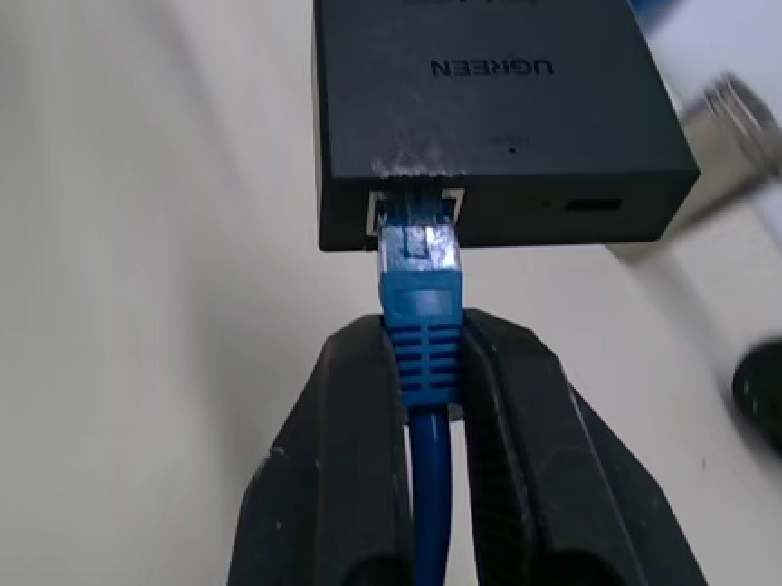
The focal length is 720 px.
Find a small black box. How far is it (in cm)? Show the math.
Position in the image: (516, 98)
Edge pixels: (317, 118), (671, 107)
Span in the image = √((671 − 317)² + (118 − 107)²) = 354 px
True span ≈ 5.4 cm
Depth = focal length × true span / span in the image = 720 × 5.4 / 354 = 11.0 cm
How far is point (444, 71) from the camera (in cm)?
10.8
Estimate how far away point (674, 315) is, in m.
0.385
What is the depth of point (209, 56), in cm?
24.6
